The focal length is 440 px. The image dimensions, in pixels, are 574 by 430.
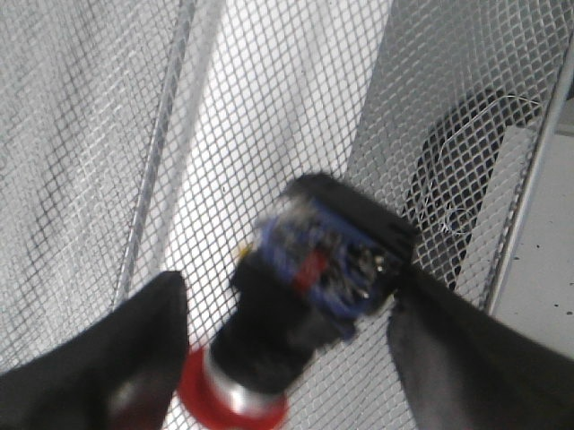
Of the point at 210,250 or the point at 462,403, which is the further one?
the point at 210,250

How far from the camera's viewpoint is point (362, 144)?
0.803 feet

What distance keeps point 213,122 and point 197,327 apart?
0.396ft

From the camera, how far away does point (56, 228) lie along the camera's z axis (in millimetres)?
242

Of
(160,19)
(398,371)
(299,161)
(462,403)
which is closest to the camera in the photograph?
(462,403)

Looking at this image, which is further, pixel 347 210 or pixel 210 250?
pixel 210 250

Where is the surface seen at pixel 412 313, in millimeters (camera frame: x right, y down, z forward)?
(29, 28, 103)

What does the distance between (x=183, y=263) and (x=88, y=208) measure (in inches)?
2.36

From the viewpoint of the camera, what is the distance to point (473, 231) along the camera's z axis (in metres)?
0.171

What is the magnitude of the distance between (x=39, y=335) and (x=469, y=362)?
0.259 m

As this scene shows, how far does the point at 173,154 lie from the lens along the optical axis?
0.812 feet

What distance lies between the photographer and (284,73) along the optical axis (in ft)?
0.790

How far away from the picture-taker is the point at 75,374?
0.218 ft

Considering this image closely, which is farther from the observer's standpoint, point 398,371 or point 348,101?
point 348,101

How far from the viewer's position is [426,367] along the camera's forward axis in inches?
3.81

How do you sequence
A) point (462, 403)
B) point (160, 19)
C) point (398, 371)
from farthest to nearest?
point (160, 19), point (398, 371), point (462, 403)

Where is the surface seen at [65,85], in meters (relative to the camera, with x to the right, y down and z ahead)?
(-0.115, -0.057, 0.229)

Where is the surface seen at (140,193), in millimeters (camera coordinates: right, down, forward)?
(-77, -1, 230)

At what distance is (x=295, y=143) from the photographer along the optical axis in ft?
0.805

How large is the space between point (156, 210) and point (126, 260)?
32 millimetres

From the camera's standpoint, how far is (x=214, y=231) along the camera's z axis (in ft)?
0.833

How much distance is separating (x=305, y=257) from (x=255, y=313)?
0.024 metres

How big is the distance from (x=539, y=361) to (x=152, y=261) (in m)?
0.220
